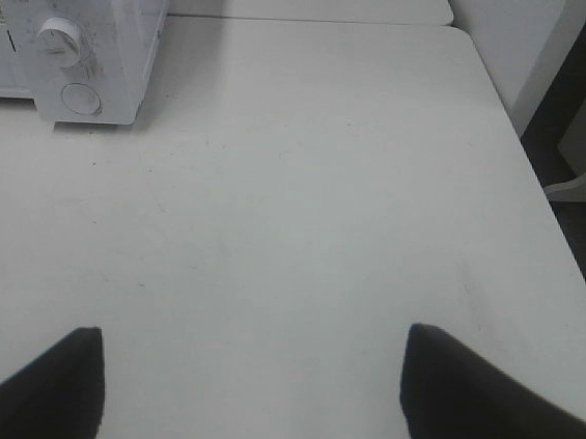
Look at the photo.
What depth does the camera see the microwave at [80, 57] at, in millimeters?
444
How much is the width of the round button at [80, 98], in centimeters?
3.4
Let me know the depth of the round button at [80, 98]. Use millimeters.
495
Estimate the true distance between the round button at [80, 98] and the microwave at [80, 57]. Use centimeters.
5.9
